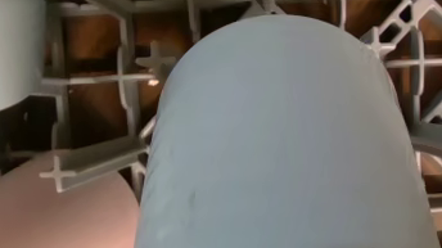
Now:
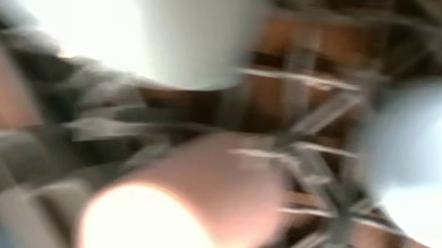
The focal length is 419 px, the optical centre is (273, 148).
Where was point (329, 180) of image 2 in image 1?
hidden
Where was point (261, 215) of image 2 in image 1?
[94, 238]
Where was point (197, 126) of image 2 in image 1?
[21, 154]
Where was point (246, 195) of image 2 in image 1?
[65, 223]
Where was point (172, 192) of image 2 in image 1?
out of view
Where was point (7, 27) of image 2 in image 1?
out of view
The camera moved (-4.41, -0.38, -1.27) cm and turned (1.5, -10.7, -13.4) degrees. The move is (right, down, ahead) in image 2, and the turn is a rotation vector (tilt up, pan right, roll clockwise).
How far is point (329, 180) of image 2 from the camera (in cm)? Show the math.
Same point in image 1: hidden, so can't triangulate
Depth by eye ≈ 24.4 cm
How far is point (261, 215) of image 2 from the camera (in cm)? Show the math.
Same point in image 1: (94, 238)
Lens distortion: small
Corrected for the turn = (94, 238) rotated by (-1.5, 10.7, 13.4) degrees = (164, 211)
Shift in x = 164 − 261 = -97 px
Pixels from centre = 164 − 273 = -109 px
Depth = (focal length × move right − pixels from centre × move ahead) / shift = (419 × (-4.41) − (-109) × (-1.27)) / (-97) = (-1847.79 − 138.43) / (-97) = -1986.22 / (-97) = 20.5 cm
